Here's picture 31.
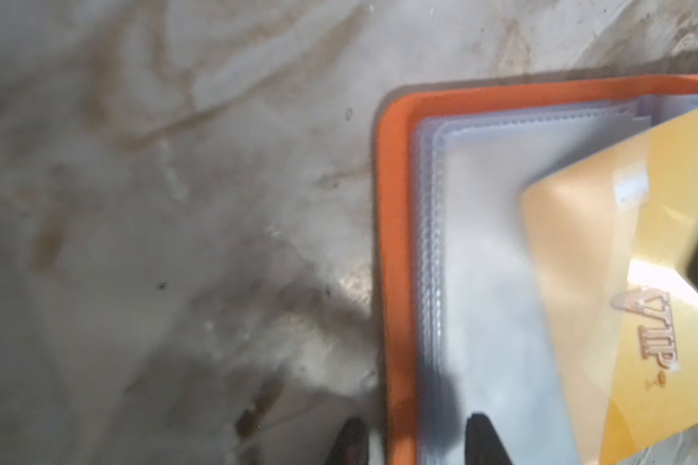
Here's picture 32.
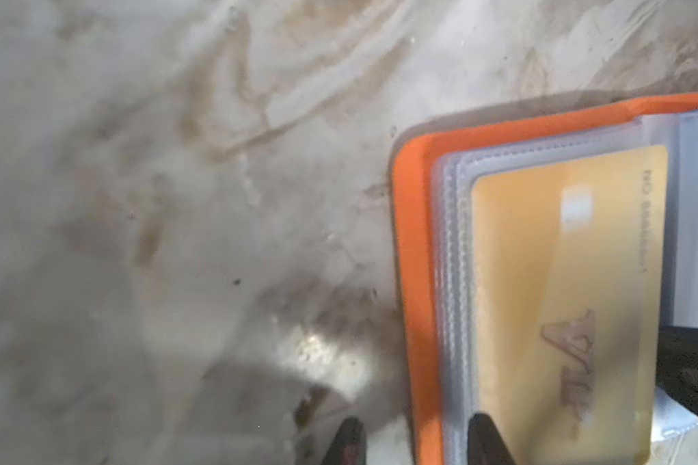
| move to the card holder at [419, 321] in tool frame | right: 0.1 cm, up: 1.9 cm, forward: 1.4 cm |
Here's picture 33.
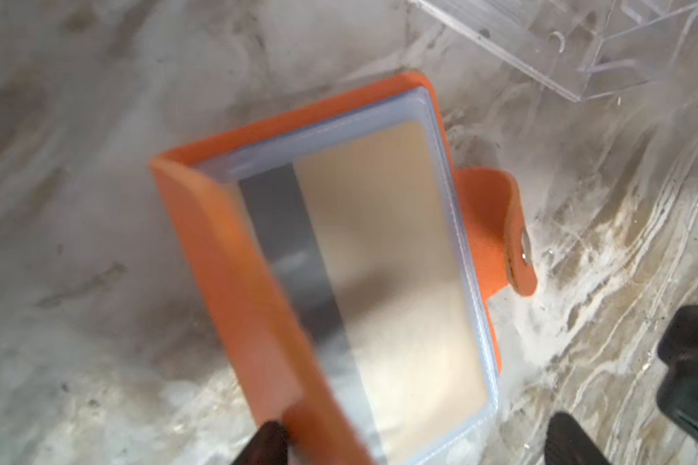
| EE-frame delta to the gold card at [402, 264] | left: 0.2 cm, up: 1.5 cm, forward: 4.0 cm |
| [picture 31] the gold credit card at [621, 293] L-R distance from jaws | right: 5.1 cm |
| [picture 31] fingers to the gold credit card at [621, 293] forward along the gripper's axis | 2.8 cm |
